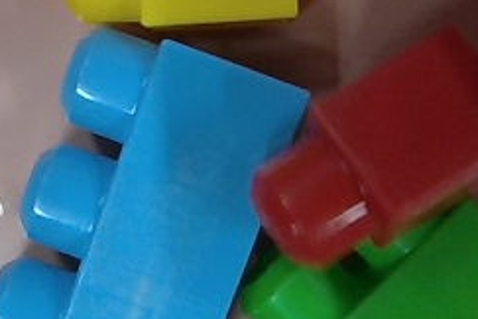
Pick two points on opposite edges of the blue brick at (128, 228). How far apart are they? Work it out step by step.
True size ≈ 5.5 cm
Edges: (29, 191), (240, 271)
Apparent size = √((240 - 29)² + (271 - 191)²) = 226 px
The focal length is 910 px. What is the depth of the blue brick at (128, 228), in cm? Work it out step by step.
Distance = focal length · true size / apparent size = 910 · 5.5 / 226 = 22.1 cm
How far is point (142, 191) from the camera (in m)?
0.218
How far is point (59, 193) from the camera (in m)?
0.223
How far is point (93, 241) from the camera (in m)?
0.220
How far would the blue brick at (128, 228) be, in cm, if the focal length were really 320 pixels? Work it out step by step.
Distance = focal length · true size / apparent size = 320 · 5.5 / 226 = 7.8 cm
